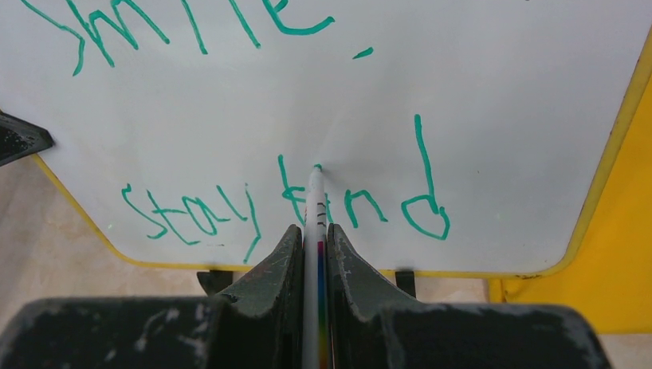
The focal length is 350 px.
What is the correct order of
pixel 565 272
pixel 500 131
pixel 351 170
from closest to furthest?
pixel 500 131
pixel 351 170
pixel 565 272

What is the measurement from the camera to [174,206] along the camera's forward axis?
24.4 cm

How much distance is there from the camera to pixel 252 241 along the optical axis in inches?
9.99

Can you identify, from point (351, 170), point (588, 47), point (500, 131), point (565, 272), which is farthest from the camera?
point (565, 272)

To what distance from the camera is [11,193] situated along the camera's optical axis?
0.398m

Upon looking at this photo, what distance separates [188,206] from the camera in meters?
0.241

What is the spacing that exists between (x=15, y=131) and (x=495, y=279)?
0.331 metres

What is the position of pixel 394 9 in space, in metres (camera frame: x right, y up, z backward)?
(0.028, 0.072, -0.141)

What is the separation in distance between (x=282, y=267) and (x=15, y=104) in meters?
0.223

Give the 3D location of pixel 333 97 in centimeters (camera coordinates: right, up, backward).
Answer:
(0.4, 4.3, -17.0)

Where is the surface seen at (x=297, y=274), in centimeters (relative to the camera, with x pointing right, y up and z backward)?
(-0.8, -2.5, -9.5)

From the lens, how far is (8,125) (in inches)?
8.32

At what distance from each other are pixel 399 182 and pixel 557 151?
0.079 metres

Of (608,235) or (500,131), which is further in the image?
(608,235)

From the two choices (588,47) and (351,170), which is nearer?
(588,47)

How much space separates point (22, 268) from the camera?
36.6 centimetres

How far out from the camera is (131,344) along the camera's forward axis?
0.031 m

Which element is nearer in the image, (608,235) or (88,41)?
(88,41)

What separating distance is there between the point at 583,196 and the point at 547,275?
68 mm

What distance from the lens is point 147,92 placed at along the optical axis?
0.186 m

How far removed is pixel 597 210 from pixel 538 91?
0.372 feet

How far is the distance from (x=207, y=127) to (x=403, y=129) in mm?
108

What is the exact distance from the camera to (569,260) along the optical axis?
0.211 meters
